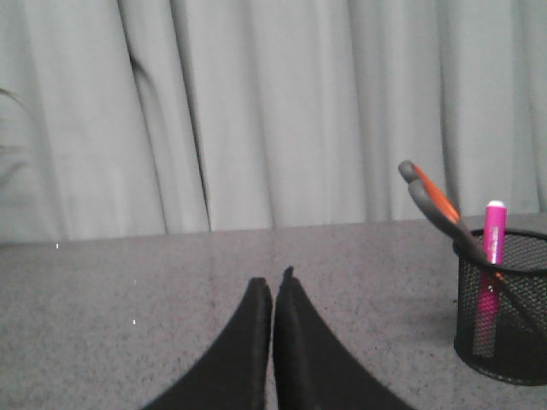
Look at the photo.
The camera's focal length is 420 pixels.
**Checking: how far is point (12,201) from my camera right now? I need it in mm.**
Roughly 689 mm from the viewpoint.

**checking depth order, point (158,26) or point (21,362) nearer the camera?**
The closer one is point (21,362).

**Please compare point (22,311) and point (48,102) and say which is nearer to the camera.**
That would be point (22,311).

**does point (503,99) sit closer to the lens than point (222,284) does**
no

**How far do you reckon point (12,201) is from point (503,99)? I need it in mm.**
Just about 797 mm.

